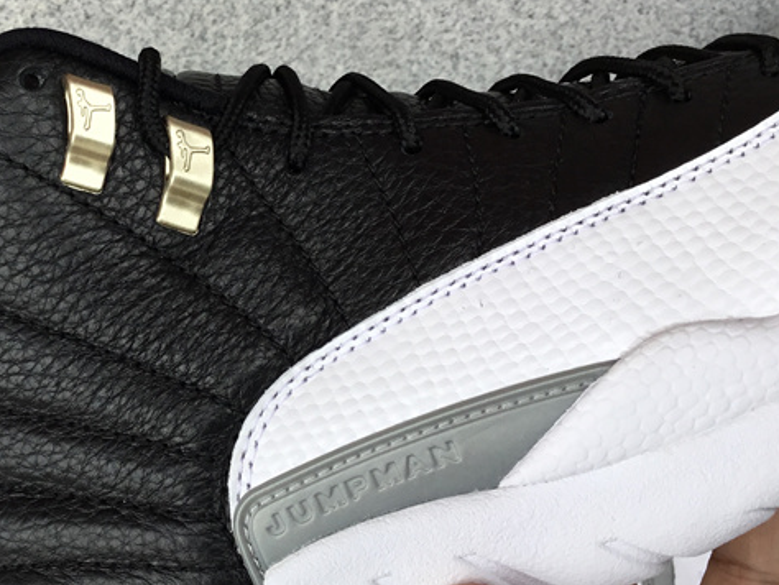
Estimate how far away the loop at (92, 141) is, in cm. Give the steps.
Endpoints: (91, 81), (87, 192)
True size ~ 2.4 cm
Size in the image = sqrt((91 - 87)**2 + (192 - 81)**2) = 111 px
Focal length ~ 1320 px
Depth = focal length * true size / size in the image = 1320 * 2.4 / 111 = 28.5 cm
